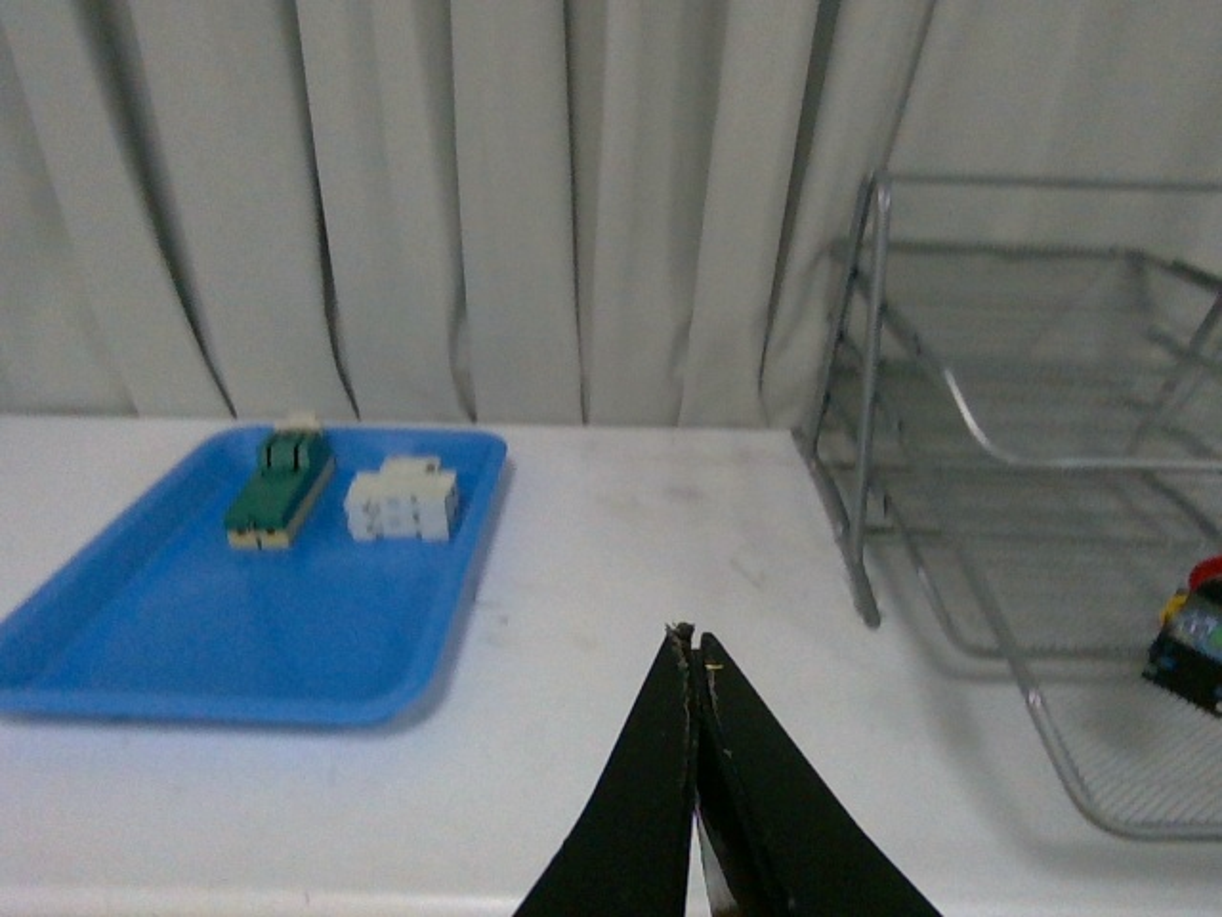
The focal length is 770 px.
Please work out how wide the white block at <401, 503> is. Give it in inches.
A gripper closing on the white block at <401, 503> needs an opening of about 3.2 inches.

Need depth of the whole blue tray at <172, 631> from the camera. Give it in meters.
The z-distance from the camera to the whole blue tray at <172, 631> is 0.502 meters.

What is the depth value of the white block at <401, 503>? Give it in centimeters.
In this image, the depth of the white block at <401, 503> is roughly 57.2 centimeters.

